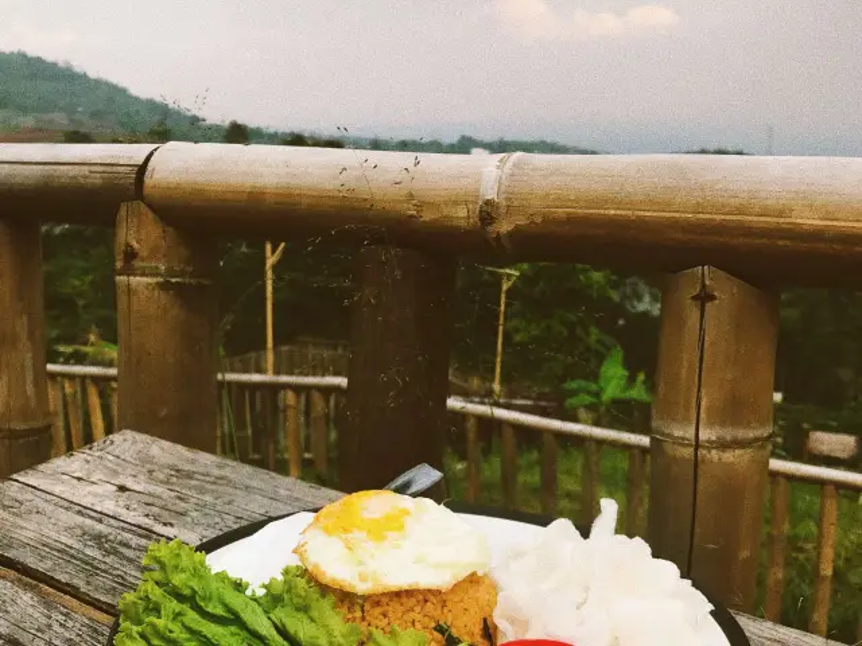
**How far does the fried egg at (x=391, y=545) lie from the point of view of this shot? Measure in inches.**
Roughly 28.3 inches.

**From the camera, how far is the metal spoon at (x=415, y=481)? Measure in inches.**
31.8 inches.

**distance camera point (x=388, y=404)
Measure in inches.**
41.6 inches from the camera.

